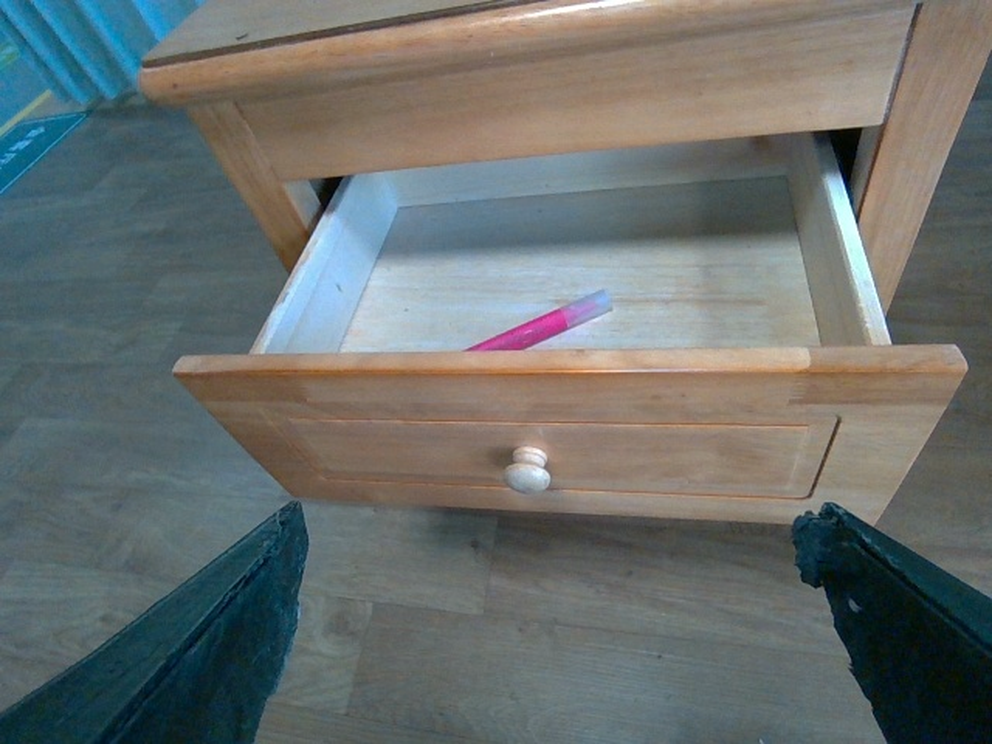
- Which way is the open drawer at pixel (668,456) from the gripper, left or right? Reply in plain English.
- To center on the open drawer at pixel (668,456), the arm must translate right.
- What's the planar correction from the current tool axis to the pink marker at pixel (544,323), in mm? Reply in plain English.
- The sideways and vertical offset from the gripper's axis to the pink marker at pixel (544,323) is 24 mm to the right and 110 mm down.
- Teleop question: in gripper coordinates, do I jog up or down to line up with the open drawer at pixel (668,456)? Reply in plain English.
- In the tool frame, pointing straight at the open drawer at pixel (668,456) requires the gripper to move down.
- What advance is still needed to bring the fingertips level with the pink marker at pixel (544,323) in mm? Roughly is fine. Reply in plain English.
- Moving straight along its axis, the tool tip reaches the level of the pink marker at pixel (544,323) after 314 mm.
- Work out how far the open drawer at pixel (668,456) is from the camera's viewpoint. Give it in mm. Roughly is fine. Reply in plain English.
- The open drawer at pixel (668,456) appears at a camera distance of 312 mm.
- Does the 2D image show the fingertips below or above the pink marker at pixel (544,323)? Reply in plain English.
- In the 2D image, the fingertips are below the pink marker at pixel (544,323).
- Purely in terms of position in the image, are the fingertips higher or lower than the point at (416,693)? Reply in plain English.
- The fingertips are higher in the image.
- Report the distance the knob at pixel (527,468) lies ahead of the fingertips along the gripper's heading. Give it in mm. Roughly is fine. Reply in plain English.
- Measured along the approach axis, the fingertips are short of the knob at pixel (527,468) by 176 mm.
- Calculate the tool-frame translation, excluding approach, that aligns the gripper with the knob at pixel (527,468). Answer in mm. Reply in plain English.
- The sideways and vertical offset from the gripper's axis to the knob at pixel (527,468) is 7 mm to the right and 129 mm down.
